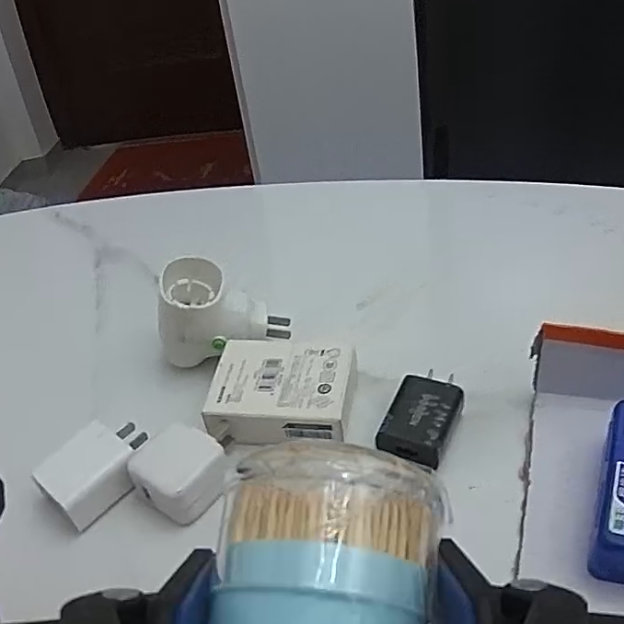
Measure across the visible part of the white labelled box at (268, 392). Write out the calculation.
Physical size ≈ 7.9 cm
Endpoints: (207, 392), (352, 392)
Size in the image = 352 - 207 = 145 px
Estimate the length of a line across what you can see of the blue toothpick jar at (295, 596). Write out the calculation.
Physical size ≈ 3.8 cm
Endpoints: (212, 586), (428, 613)
Size in the image = √((428 - 212)² + (613 - 586)²) = 218 px
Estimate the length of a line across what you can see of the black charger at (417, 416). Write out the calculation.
Physical size ≈ 3.5 cm
Endpoints: (390, 405), (451, 431)
Size in the image = √((451 - 390)² + (431 - 405)²) = 66 px
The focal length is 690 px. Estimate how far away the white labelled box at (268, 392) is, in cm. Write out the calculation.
Distance = focal length × physical size / size in the image = 690 × 7.9 / 145 = 37.6 cm
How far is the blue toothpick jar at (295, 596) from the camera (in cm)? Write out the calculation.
Distance = focal length × physical size / size in the image = 690 × 3.8 / 218 = 12.0 cm
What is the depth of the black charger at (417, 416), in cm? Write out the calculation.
Distance = focal length × physical size / size in the image = 690 × 3.5 / 66 = 36.6 cm
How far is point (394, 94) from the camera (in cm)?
119.8
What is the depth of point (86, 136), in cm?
231.5
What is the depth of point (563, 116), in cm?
118.2
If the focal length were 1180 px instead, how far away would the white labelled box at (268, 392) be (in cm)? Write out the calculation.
Distance = focal length × physical size / size in the image = 1180 × 7.9 / 145 = 64.3 cm
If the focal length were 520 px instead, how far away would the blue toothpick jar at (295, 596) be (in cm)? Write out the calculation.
Distance = focal length × physical size / size in the image = 520 × 3.8 / 218 = 9.1 cm
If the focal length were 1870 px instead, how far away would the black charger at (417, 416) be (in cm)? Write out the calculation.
Distance = focal length × physical size / size in the image = 1870 × 3.5 / 66 = 99.2 cm
